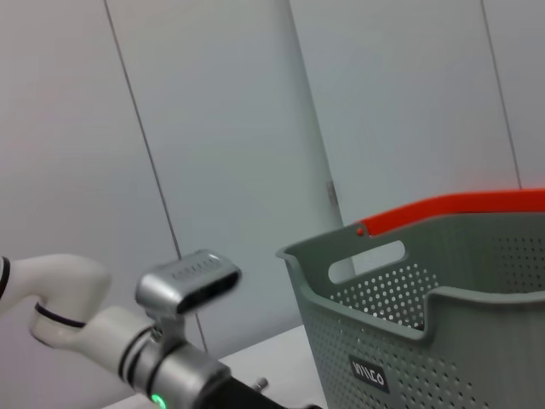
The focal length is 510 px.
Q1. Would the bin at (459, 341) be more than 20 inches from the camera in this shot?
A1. No

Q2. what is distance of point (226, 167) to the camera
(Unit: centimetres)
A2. 88 centimetres.

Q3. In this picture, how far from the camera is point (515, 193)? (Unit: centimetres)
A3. I'd estimate 56 centimetres.

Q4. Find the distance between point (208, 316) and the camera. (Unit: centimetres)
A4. Roughly 88 centimetres from the viewpoint.

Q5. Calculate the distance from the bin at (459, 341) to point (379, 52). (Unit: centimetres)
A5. roughly 50 centimetres

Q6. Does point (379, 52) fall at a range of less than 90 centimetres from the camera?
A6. Yes

